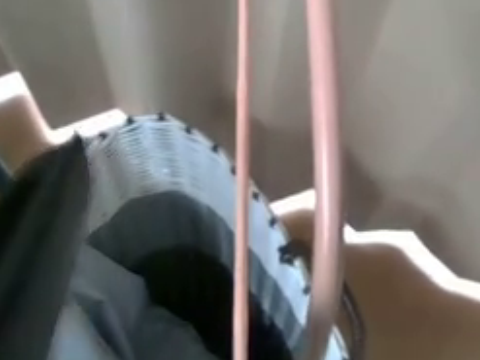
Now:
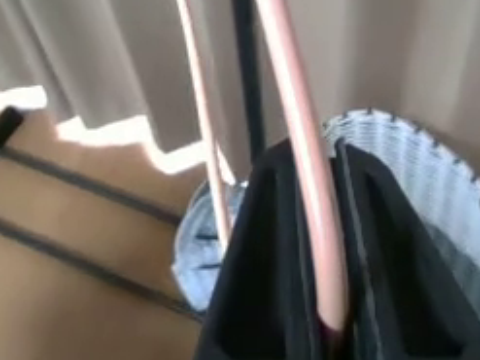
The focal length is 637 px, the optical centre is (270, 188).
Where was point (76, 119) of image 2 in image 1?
out of view
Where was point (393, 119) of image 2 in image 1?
[188, 129]
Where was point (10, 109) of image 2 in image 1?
out of view
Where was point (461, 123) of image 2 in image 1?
[284, 117]
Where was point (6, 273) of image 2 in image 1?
out of view
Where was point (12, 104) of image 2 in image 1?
out of view
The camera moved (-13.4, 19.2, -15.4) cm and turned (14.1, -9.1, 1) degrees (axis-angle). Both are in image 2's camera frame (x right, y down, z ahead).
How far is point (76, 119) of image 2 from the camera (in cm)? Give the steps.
Match in image 1: out of view, so can't triangulate
Depth by eye ≈ 137.3 cm
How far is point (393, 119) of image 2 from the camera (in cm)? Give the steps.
Match in image 1: (188, 129)
Lens distortion: small
Corrected for the turn = (188, 129) rotated by (-14.1, 9.1, -1) degrees = (290, 287)
Parallax in y = 287 - 119 = 168 px
Pixels from centre = 287 - 188 = 99 px
Depth = (focal length × move down - pixels from centre × move ahead) / parallax = (637 × 19.2 - 99 × (-15.4)) / 168 = (12230.4 - (-1524.6)) / 168 = 13755 / 168 = 81.9 cm
